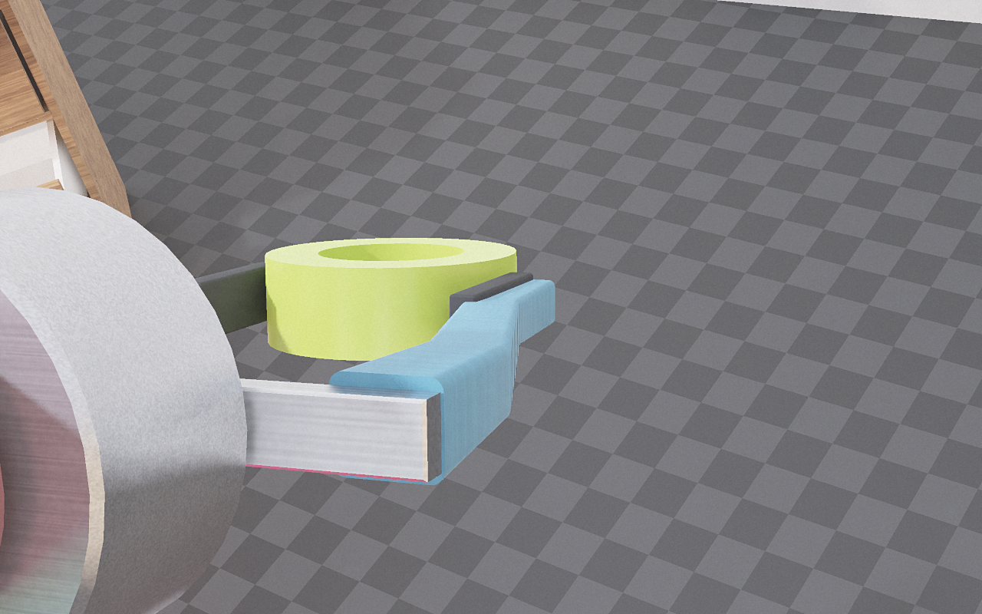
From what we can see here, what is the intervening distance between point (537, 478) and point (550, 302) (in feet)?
4.459

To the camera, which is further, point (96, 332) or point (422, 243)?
point (422, 243)

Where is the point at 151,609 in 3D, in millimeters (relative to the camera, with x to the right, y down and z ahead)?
(-47, 42, 218)

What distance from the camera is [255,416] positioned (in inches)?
8.71

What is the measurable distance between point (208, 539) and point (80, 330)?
0.041 meters

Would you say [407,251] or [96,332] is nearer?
[96,332]

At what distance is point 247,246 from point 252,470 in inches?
16.21

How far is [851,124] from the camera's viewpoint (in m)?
2.012

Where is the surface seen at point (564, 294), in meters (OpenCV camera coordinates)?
(0.087, -0.015, 1.886)

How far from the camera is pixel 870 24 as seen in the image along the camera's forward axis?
216.6 centimetres

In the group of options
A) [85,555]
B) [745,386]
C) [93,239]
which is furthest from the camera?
[745,386]

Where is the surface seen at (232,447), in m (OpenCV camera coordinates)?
(-0.035, 0.019, 0.217)

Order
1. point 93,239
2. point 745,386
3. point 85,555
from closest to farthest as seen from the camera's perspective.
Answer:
point 85,555
point 93,239
point 745,386

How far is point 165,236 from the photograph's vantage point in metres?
2.143

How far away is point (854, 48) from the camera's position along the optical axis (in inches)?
83.98

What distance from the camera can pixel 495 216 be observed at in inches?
79.74

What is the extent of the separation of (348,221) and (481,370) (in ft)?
6.105

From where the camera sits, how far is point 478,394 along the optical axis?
0.767ft

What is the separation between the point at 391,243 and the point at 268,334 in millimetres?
38

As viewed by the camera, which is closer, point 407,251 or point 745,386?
point 407,251

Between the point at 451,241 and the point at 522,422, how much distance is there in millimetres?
1386

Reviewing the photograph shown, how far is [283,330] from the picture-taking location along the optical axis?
332 mm

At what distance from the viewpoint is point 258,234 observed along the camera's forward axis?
210.3 cm
